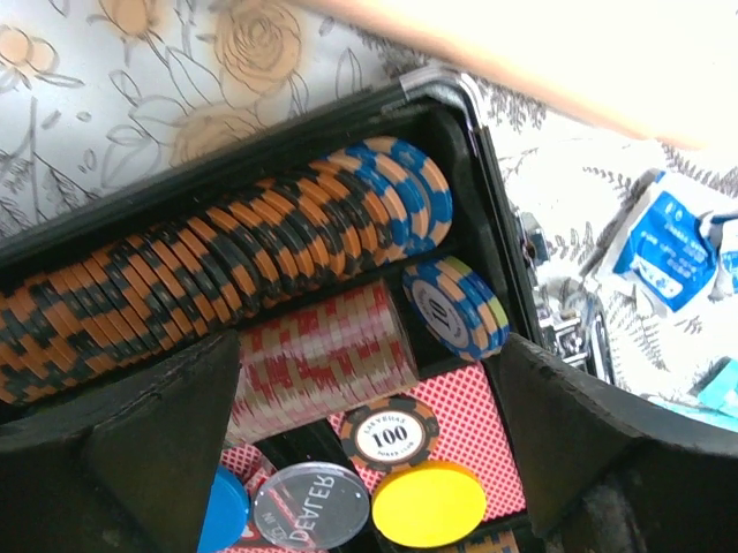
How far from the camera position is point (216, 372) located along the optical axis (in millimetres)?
126

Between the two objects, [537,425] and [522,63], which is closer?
[537,425]

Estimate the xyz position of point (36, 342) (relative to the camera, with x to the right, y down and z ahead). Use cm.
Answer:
(-10.1, 2.0, 15.0)

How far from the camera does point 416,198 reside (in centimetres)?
14.2

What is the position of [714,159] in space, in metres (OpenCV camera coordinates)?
(0.128, -0.043, 0.181)

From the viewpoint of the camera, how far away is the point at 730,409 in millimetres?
231

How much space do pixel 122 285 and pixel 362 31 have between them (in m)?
0.107

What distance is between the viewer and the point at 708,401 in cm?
22.8

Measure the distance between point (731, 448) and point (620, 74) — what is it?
11.2 centimetres

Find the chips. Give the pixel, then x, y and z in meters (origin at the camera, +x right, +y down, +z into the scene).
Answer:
[205,277], at (-0.048, 0.000, 0.145)

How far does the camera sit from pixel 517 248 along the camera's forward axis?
14.9 cm

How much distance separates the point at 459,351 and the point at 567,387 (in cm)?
7.7

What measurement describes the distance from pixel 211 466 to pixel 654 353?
19.2 cm

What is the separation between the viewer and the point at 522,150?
0.574ft

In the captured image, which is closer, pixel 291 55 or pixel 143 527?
pixel 143 527

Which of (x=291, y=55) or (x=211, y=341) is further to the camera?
(x=291, y=55)

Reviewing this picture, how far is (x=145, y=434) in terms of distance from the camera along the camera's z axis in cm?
8.8

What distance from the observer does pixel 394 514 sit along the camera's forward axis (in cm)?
21.4
